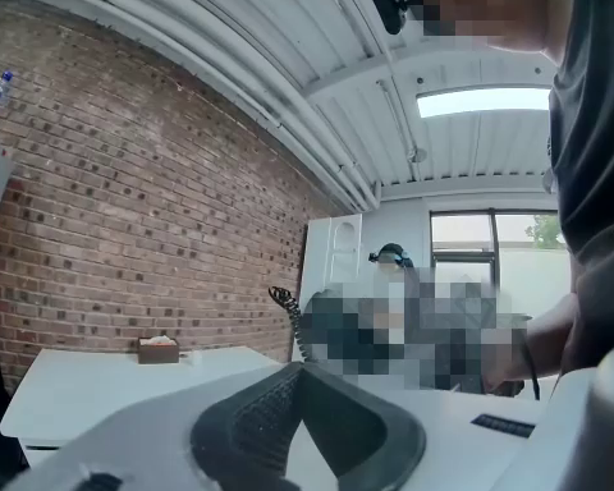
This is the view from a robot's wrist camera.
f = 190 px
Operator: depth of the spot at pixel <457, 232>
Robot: 2.53 metres.
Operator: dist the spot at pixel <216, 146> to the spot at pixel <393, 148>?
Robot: 2.00 metres.
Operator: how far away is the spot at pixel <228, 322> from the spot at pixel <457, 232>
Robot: 3.20 metres.
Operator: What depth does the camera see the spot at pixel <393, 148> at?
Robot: 2.19 metres.
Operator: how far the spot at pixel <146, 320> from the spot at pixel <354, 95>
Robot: 2.37 metres.
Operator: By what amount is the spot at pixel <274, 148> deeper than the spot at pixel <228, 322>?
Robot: 0.51 metres.
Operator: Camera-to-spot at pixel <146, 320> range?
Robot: 0.79 metres.
